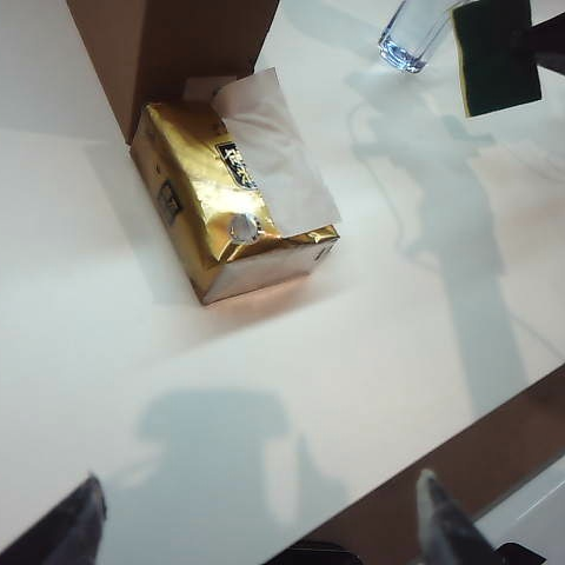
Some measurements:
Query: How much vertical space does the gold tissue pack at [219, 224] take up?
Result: 6.4 centimetres
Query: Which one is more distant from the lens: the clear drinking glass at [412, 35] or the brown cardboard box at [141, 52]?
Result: the clear drinking glass
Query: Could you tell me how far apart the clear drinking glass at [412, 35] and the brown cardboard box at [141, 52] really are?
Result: 34.2 centimetres
